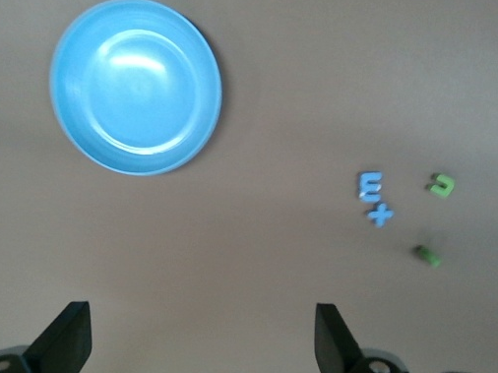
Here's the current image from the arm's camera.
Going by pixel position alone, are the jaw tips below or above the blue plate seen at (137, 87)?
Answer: The jaw tips appear below the blue plate seen at (137, 87) in the image.
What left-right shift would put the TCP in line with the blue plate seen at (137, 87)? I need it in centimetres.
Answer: Looks like 9.7 centimetres left.
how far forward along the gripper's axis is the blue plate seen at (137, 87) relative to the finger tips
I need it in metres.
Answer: 0.304 metres ahead.
